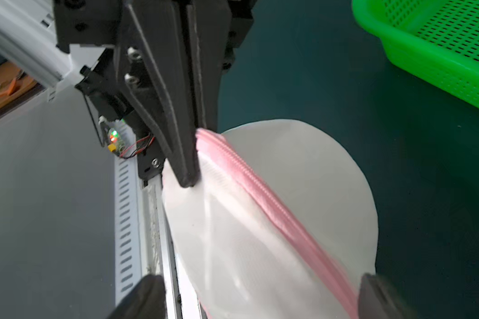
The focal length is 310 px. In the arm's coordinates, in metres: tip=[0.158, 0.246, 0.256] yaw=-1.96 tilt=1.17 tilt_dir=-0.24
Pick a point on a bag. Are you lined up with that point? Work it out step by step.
Bag: at (272, 231)
Where the gripper would land if lowered straight down: (272, 302)
Gap right in the image ≈ 0.005 m
Gap up in the image ≈ 0.017 m
Image right, in the arm's axes = (cos(yaw), sin(yaw)) = (cos(-1.96), sin(-1.96)) = (-0.379, -0.925)
Image up, in the arm's axes = (-sin(yaw), cos(yaw)) = (0.925, -0.379)
Move = gap right · image right + gap up · image up = 0.005 · (-0.379, -0.925) + 0.017 · (0.925, -0.379) = (0.014, -0.011) m
Goal = tip + move = (0.158, 0.246) + (0.014, -0.011) = (0.172, 0.235) m
Length of the move = √(0.014² + (-0.011)²) = 0.018 m
Lined up (within 0.02 m)? 0.018 < 0.02, so yes
